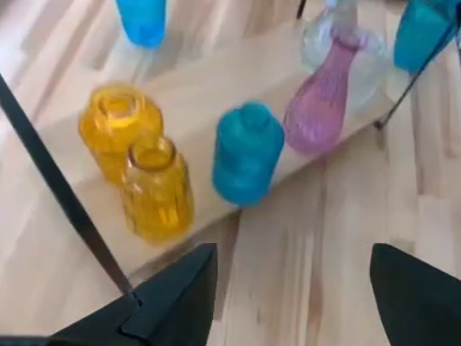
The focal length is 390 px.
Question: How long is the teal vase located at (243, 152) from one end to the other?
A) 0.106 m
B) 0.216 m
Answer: A

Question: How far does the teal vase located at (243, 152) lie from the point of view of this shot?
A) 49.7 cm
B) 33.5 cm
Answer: B

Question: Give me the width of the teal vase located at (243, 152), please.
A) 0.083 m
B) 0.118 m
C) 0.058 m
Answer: C

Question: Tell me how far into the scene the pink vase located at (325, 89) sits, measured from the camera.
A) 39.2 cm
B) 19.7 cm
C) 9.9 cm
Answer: A

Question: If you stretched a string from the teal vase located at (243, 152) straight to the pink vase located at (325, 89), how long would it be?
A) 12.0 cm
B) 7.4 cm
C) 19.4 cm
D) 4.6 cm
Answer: A

